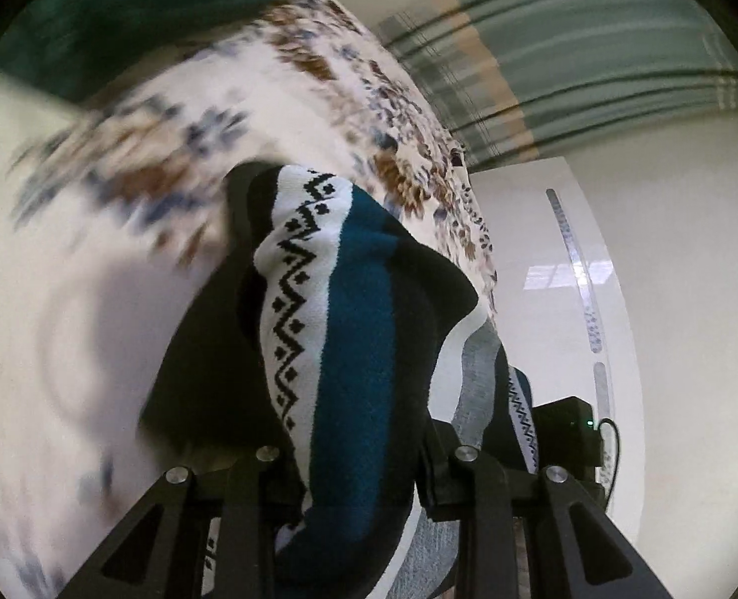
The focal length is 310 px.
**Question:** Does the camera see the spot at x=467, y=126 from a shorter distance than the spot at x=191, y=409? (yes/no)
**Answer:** no

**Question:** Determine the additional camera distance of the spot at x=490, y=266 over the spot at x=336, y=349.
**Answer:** 0.719 m

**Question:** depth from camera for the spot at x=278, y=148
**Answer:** 0.276 m

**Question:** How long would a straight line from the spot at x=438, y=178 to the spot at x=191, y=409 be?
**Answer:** 0.635 m

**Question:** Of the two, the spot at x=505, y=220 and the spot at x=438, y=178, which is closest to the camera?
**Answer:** the spot at x=438, y=178

